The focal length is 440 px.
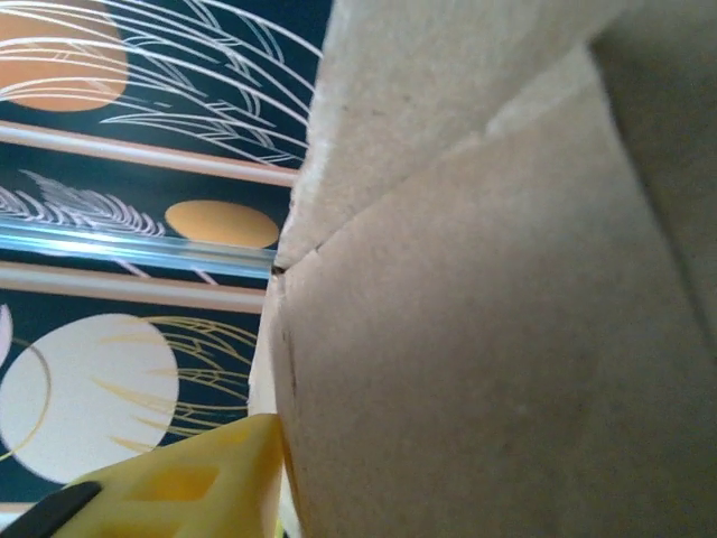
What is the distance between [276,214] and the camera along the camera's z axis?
679 millimetres

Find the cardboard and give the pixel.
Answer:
(504,314)

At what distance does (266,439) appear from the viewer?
0.267ft

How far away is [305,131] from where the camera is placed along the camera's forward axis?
19.75 inches

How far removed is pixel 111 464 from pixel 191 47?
1.958 feet

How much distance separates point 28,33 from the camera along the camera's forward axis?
39.2 centimetres

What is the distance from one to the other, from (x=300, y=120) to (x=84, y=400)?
21.71 inches

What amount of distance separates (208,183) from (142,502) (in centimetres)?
59.2

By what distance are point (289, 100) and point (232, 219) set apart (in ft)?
0.94

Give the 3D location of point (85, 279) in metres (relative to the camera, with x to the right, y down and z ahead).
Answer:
(-0.463, 0.010, 0.747)

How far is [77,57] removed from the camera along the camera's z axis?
415mm

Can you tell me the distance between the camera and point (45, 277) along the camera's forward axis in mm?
735

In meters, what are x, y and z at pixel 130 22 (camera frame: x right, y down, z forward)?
(-0.197, -0.217, 0.379)

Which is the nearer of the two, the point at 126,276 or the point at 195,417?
the point at 195,417

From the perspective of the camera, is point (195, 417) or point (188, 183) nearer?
point (188, 183)

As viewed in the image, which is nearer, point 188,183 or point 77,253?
point 188,183

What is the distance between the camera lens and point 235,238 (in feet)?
2.49

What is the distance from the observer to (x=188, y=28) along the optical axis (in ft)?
1.25
